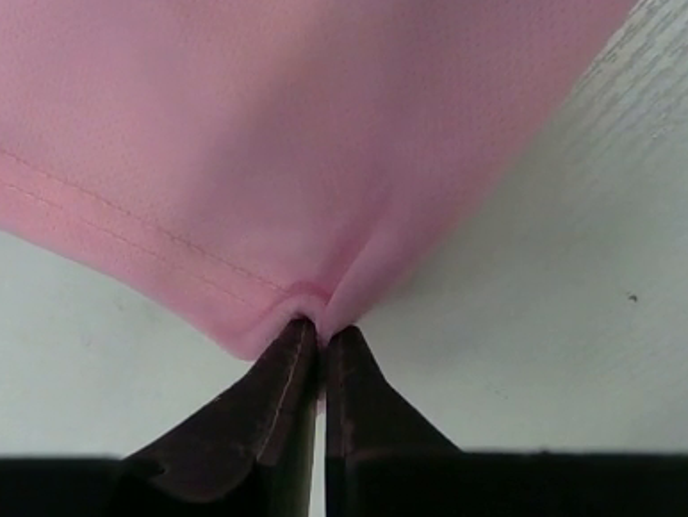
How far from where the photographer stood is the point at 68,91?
13.7 cm

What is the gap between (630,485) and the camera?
0.033 metres

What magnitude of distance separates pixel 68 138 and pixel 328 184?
0.054m

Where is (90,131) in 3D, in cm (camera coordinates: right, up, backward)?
(-5.1, 2.6, -14.1)

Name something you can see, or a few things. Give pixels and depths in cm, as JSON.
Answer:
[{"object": "pink t-shirt", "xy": [234, 32], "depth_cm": 12.4}]

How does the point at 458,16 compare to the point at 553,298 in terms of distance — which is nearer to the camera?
the point at 458,16

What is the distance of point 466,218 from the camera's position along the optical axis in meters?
0.138

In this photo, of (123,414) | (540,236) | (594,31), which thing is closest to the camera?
(594,31)

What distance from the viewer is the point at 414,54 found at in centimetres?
12.2

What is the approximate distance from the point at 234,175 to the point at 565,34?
0.067 m

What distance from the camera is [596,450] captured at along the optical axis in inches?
6.77

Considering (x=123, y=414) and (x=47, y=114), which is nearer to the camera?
(x=47, y=114)

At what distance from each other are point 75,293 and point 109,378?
28 millimetres

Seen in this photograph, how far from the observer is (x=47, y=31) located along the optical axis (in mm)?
130

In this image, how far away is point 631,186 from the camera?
0.420 feet

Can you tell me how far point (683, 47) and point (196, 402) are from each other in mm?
137

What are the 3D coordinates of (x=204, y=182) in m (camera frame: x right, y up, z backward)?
(-0.028, 0.015, -0.143)

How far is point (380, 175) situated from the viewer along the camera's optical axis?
135 mm
